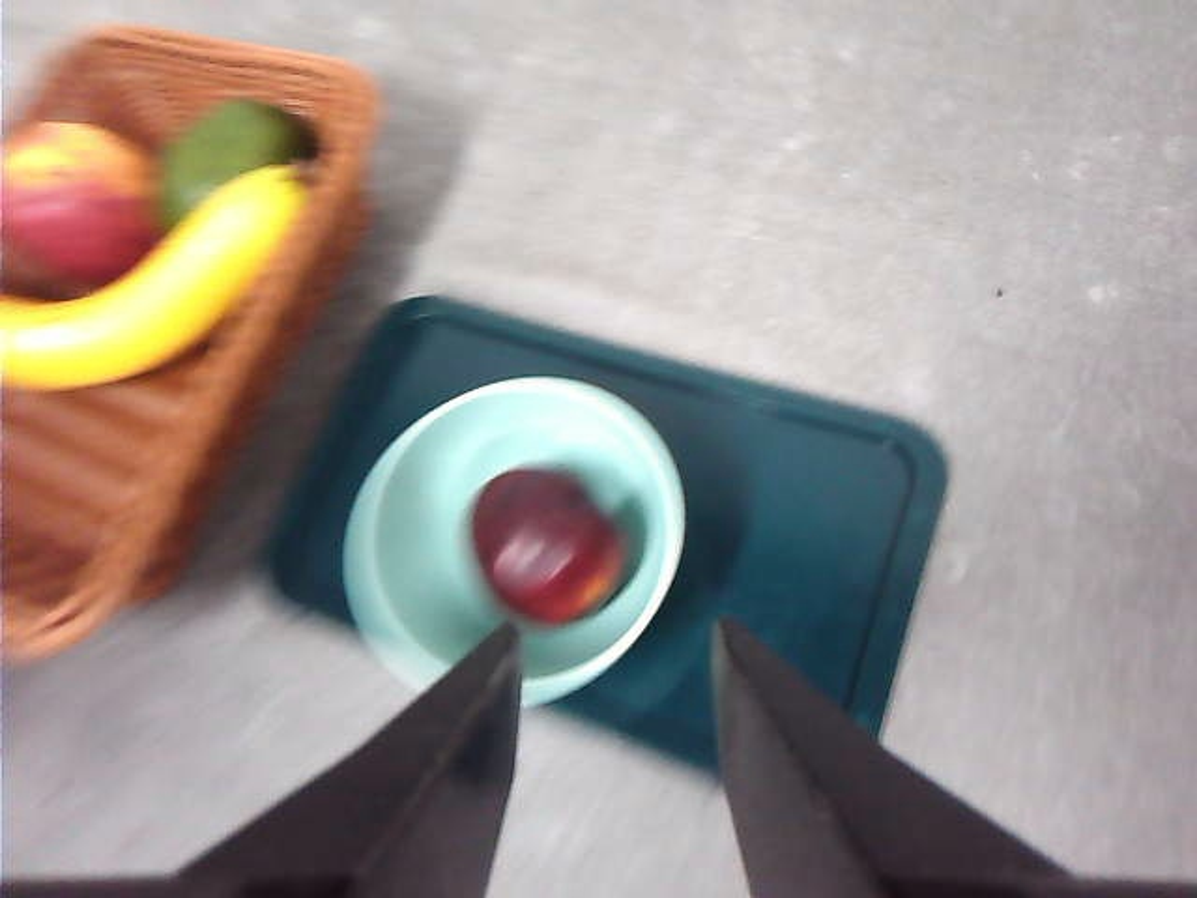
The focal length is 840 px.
(1) How far from the plum @ (547, 543) is the bowl @ (421, 543)? No need to be exact.
Solution: roughly 6 cm
(2) is the plum over 3 cm wide
(Y/N)
Solution: Y
(3) Which is further off, the plum or the basket?
Solution: the basket
